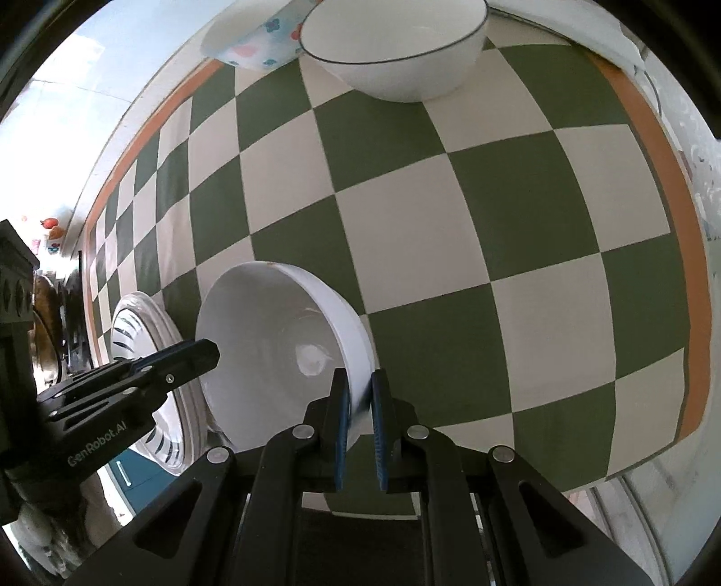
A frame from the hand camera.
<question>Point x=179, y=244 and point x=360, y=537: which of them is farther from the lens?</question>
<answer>point x=179, y=244</answer>
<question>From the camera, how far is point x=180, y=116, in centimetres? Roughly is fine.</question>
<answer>23cm</answer>
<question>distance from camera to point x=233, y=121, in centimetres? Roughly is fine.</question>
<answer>20cm</answer>
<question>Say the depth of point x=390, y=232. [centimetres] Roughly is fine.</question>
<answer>17cm</answer>
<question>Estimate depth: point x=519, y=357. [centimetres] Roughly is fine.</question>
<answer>15cm</answer>
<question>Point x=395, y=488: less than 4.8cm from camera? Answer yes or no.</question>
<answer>no</answer>
